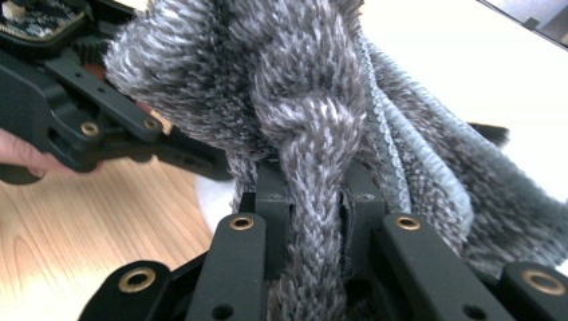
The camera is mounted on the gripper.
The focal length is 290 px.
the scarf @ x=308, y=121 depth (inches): 3
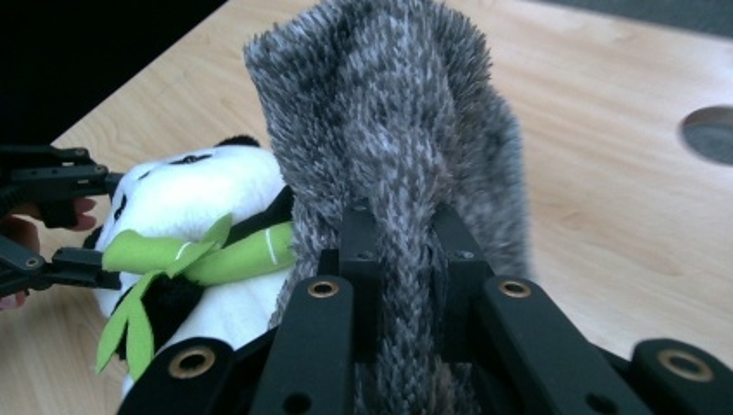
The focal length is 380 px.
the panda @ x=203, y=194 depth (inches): 7
